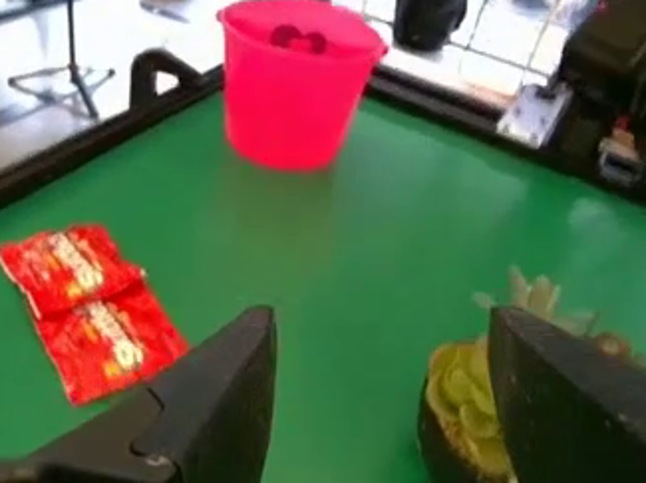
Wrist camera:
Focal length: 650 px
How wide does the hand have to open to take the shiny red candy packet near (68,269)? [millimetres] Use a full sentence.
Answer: The real width of the shiny red candy packet near (68,269) is roughly 68 mm.
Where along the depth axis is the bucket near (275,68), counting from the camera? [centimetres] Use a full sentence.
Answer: The distance between the lens and the bucket near (275,68) is 51.7 cm.
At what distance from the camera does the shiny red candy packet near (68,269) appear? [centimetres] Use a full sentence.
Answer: Along the camera's viewing axis, the shiny red candy packet near (68,269) is 41.9 cm out.
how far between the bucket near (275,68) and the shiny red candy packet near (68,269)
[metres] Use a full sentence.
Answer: distance from the bucket near (275,68) to the shiny red candy packet near (68,269) is roughly 0.225 m
